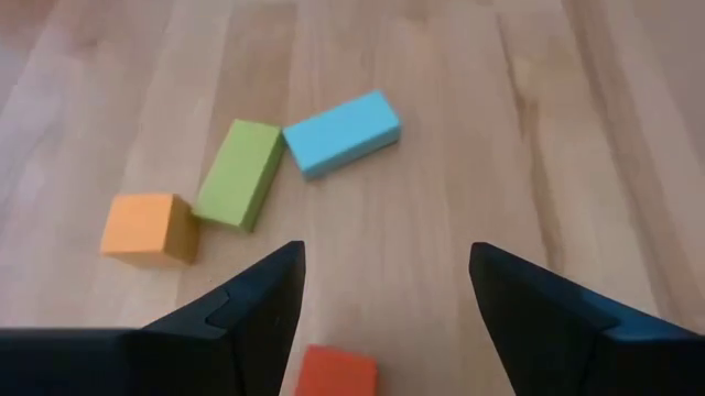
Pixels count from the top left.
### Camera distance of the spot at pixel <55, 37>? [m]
0.254 meters.

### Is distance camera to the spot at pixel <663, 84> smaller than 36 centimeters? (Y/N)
Y.

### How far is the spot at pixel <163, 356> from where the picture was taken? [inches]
1.6 inches.

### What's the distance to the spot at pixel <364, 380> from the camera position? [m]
0.133 meters.

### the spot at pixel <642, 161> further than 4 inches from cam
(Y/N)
Y.

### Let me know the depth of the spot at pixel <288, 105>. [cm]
22.2 centimeters.

